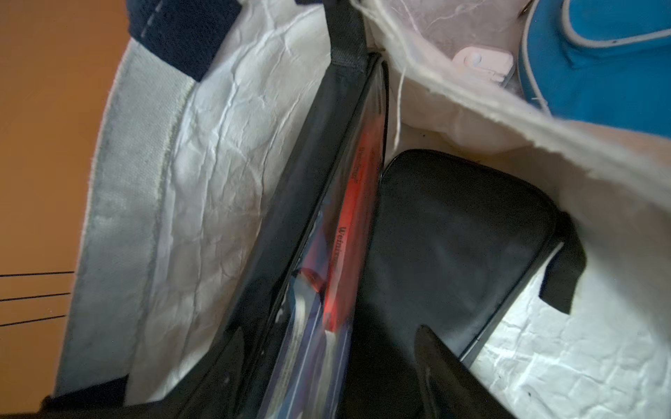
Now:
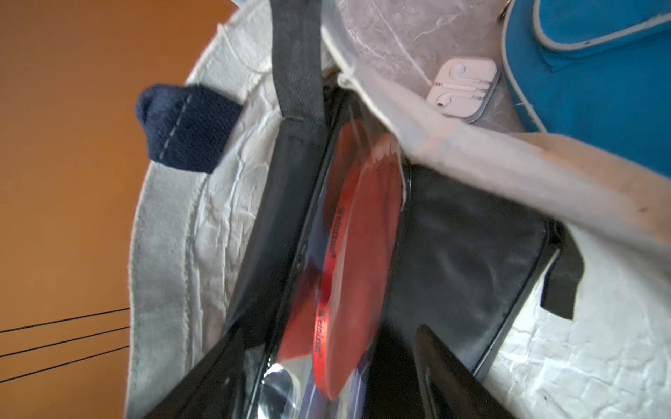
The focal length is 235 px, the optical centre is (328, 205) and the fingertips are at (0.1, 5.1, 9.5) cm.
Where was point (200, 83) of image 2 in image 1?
out of view
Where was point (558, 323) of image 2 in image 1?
[552, 319]
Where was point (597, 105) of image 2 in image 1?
[613, 108]
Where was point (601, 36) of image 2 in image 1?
[629, 37]
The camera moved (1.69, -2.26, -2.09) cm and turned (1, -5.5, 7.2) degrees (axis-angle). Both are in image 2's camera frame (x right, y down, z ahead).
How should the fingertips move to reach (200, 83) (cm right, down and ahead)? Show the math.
Same point in image 1: out of view, so can't triangulate
Estimated depth ≈ 9.5 cm
Right of the camera ≈ -5.2 cm
Down from the camera ≈ -4.6 cm
Offset = (right, down, depth) − fingertips = (-5.2, -4.6, 9.5) − (0.1, 5.1, 9.5) = (-5.3, -9.7, 0.0) cm
Between the fingers? no
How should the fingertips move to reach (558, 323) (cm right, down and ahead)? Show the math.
Same point in image 1: (552, 319)
Lens distortion: small
Corrected for the turn = (552, 319) rotated by (-1, 5.5, -7.2) degrees = (617, 303)
Disparity in x = 617 − 558 = 59 px
Pixels from centre = 617 − 328 = 289 px
Depth = (focal length × move right − pixels from centre × move ahead) ÷ disparity = (235 × 1.69 − 289 × (-2.09)) ÷ 59 = (397.15 − (-604.01)) ÷ 59 = 1001.16 ÷ 59 = 17.0 cm
Right of the camera ≈ 16.7 cm
Down from the camera ≈ 7.9 cm
Offset = (right, down, depth) − fingertips = (16.7, 7.9, 17.0) − (0.1, 5.1, 9.5) = (16.6, 2.8, 7.5) cm
Between the fingers? no
